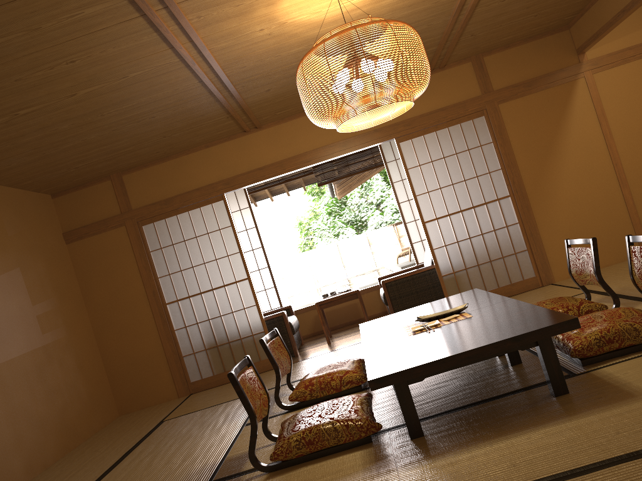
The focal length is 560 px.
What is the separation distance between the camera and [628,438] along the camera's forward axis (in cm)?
202

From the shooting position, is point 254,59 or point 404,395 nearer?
point 404,395

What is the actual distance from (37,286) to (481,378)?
4.12 m

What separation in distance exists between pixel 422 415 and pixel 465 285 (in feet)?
19.1

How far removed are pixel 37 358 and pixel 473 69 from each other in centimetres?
505

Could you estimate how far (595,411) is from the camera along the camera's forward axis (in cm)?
233

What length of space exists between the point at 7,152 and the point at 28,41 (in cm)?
178

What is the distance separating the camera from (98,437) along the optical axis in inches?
203

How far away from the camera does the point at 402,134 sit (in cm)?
581

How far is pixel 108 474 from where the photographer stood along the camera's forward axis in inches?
148

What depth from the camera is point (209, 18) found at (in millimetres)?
3257

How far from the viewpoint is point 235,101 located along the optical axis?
4848 mm

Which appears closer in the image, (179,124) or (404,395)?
(404,395)

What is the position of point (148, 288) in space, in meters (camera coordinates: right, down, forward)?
(-1.84, 0.39, 5.94)

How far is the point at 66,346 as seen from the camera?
539 cm

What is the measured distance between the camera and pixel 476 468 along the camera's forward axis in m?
2.15

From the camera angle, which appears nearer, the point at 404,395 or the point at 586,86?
the point at 404,395

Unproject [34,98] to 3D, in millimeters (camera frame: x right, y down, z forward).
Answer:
(-1843, -986, 3579)

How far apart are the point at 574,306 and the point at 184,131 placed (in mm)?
3674

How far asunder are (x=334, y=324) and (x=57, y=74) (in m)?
4.99

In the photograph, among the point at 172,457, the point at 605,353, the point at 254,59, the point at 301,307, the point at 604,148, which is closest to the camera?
the point at 605,353

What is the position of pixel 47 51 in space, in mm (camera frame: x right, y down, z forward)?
(-1506, -1101, 3058)

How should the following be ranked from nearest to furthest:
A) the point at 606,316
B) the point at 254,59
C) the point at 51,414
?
the point at 606,316 → the point at 254,59 → the point at 51,414
